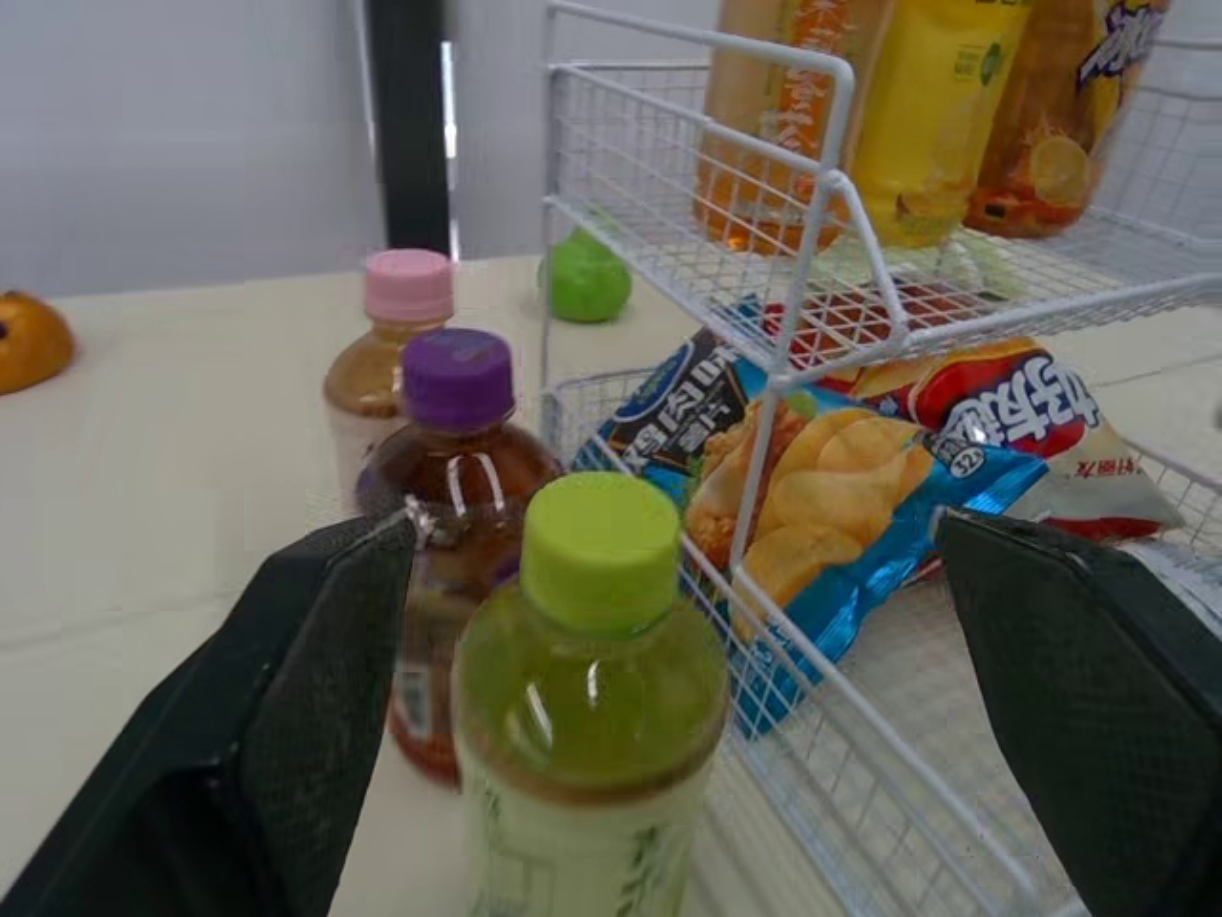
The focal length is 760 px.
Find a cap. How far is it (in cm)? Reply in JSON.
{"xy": [600, 543], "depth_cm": 12.8}
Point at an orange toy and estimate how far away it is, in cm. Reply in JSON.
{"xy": [35, 339], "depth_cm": 46.4}
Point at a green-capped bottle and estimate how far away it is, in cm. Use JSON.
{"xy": [592, 679], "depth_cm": 14.2}
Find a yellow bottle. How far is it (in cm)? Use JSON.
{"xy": [948, 48], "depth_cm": 26.3}
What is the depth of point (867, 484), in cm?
26.9
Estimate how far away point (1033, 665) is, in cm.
7.9
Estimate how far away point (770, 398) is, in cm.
19.9
